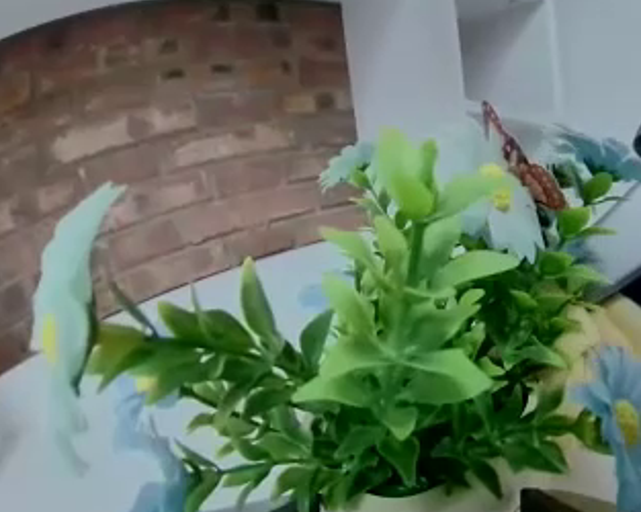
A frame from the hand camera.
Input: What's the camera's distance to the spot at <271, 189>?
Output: 596 millimeters.
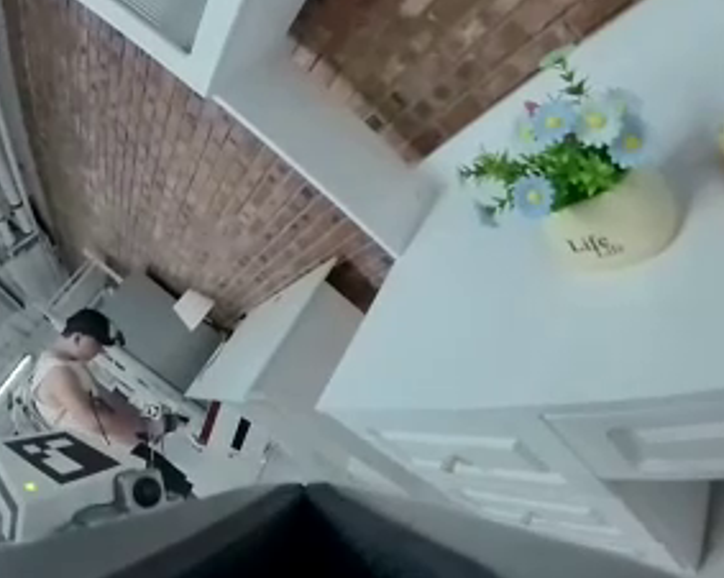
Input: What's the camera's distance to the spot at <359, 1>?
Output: 725 millimeters.
